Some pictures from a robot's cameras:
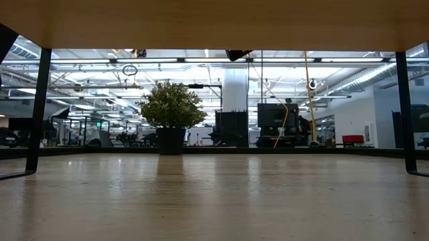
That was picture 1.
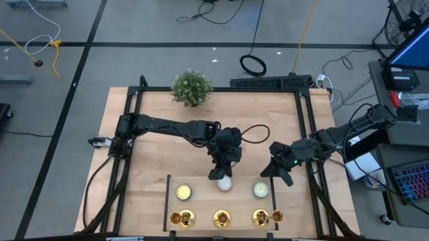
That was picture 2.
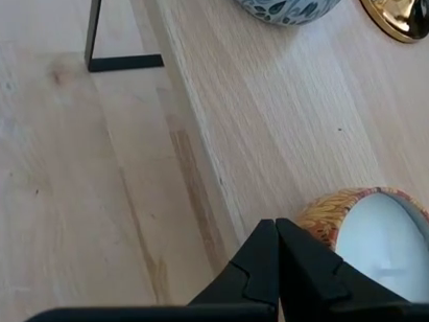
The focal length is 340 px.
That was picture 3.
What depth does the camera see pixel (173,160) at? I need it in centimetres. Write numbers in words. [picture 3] Twenty-eight centimetres.
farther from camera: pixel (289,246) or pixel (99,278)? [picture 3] Pixel (99,278).
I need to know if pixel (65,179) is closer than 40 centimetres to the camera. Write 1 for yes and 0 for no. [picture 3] 1
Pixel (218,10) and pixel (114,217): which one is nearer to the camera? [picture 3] Pixel (218,10).
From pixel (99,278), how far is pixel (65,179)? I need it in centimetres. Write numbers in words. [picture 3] Seven centimetres.
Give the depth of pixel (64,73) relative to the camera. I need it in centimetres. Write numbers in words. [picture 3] Twenty-seven centimetres.
